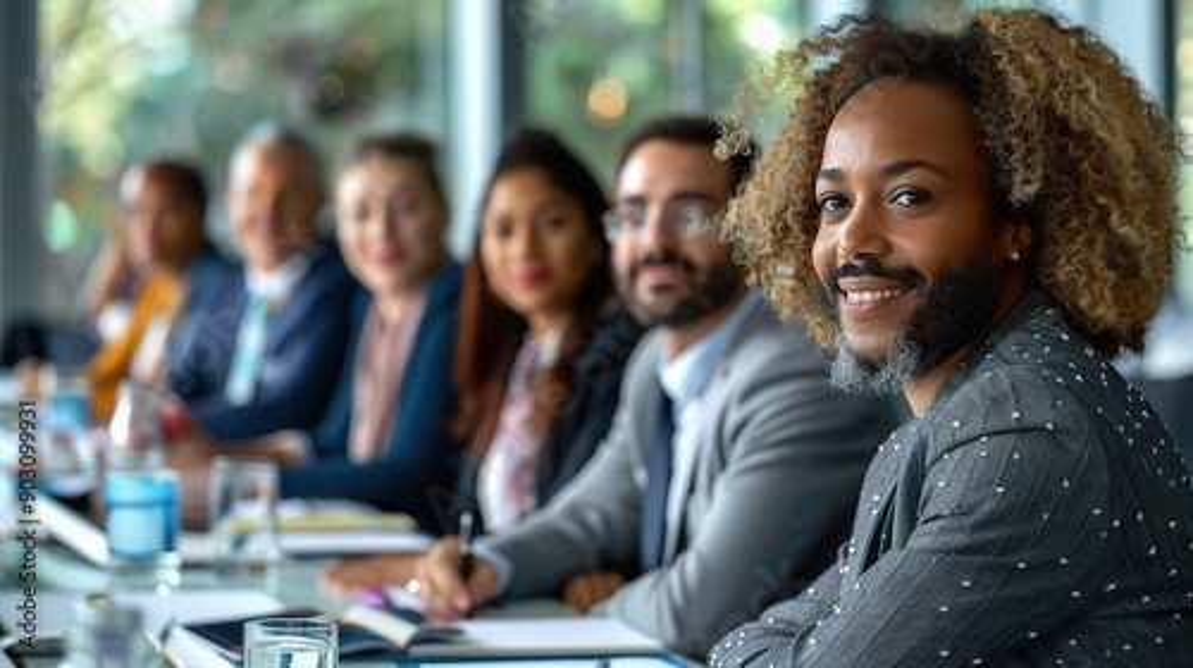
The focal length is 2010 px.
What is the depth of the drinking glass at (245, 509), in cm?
290.6
